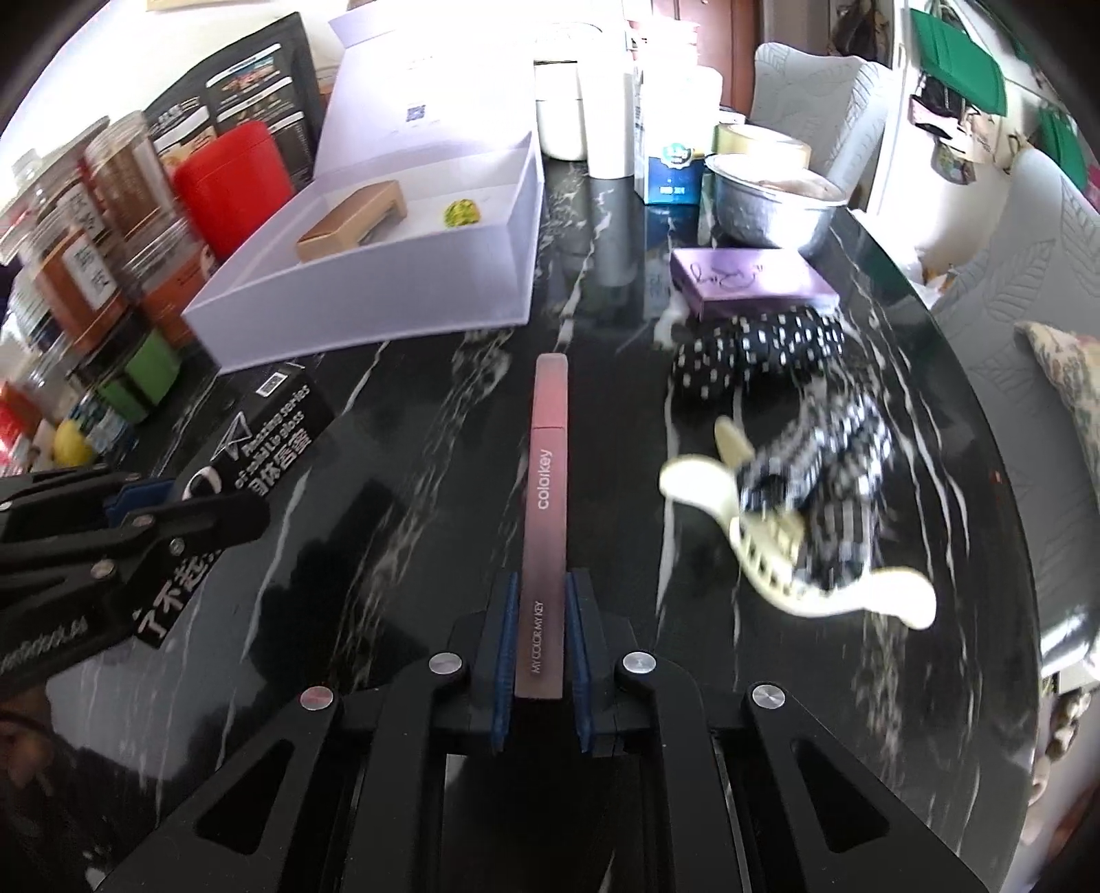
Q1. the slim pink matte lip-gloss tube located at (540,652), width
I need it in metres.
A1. 0.013 meters.

